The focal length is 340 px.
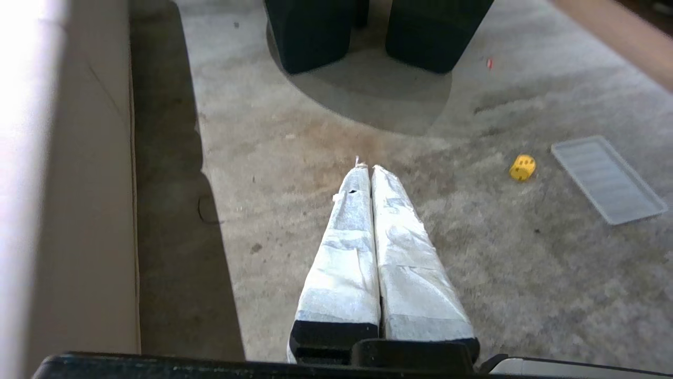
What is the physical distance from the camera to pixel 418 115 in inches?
40.11

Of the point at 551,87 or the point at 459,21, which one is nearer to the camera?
the point at 459,21

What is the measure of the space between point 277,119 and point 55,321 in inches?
29.59

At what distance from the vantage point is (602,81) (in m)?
1.164

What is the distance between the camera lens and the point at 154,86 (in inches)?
40.78

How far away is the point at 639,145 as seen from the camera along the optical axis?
0.999 meters

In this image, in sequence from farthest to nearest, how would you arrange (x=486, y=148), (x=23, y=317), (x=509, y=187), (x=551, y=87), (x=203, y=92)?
(x=551, y=87), (x=203, y=92), (x=486, y=148), (x=509, y=187), (x=23, y=317)

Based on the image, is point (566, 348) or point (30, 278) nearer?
point (30, 278)

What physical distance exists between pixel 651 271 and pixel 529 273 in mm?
295

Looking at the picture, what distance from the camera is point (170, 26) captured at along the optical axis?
1.211m

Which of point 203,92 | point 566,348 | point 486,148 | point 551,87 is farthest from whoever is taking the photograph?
point 551,87

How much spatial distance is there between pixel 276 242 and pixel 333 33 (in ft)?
2.194

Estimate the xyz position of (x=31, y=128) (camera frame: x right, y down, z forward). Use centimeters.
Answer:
(-34.9, -7.7, 38.3)

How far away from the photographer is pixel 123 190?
0.595 meters

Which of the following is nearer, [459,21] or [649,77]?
[459,21]

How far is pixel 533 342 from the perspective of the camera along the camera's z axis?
68.0 centimetres

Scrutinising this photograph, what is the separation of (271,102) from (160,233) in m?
0.491

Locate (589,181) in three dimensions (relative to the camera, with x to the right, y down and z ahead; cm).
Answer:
(68.3, -3.7, 90.8)

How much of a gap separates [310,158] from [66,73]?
0.540 metres

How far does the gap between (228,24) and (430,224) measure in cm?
102.3

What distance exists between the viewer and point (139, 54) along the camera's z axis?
1.117 m

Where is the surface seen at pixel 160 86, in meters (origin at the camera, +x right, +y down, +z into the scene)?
(-0.542, -0.335, 1.037)

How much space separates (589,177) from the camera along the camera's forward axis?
917 millimetres
